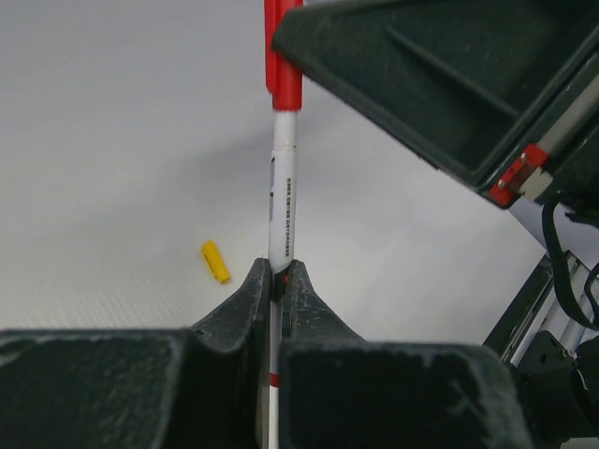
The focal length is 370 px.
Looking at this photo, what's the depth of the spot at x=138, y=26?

469 mm

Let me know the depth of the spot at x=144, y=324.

295 mm

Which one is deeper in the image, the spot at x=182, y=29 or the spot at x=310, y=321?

the spot at x=182, y=29

